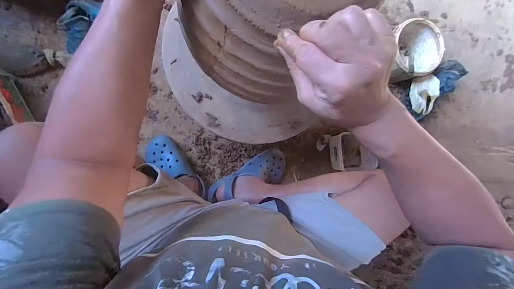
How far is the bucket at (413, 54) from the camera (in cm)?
84.4
